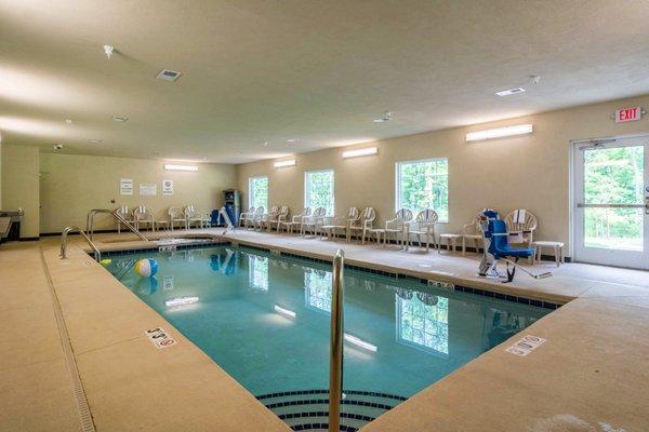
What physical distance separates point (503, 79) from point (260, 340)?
13.3ft

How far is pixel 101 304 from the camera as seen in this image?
11.1 ft

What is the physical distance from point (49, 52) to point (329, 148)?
7.14 meters

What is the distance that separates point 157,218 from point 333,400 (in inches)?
493

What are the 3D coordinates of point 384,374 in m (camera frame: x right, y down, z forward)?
(0.44, 1.16, 2.64)

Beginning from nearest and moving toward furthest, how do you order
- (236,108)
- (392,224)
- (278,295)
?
(278,295)
(236,108)
(392,224)

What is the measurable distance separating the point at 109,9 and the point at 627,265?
6.97 m

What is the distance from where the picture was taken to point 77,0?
8.51 feet

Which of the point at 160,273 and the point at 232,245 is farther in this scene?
the point at 232,245

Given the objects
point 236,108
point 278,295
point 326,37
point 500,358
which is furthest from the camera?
point 236,108

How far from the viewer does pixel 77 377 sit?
1.99m

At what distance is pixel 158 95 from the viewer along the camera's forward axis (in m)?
4.96

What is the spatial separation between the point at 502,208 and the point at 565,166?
1.20 metres

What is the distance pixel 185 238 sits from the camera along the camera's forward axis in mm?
10008

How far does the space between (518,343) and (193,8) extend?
3.43 metres

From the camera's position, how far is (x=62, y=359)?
2.22 metres

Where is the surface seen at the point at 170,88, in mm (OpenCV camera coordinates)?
(-1988, -1653, 4633)

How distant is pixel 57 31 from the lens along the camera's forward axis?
307 cm

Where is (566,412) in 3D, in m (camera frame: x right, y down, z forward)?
(1.14, 0.92, 1.69)

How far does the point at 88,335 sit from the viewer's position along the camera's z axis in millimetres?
2607

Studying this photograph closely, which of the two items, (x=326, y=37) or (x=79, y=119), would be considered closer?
(x=326, y=37)

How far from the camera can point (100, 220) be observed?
11.4 meters

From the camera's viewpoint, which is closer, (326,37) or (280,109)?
(326,37)
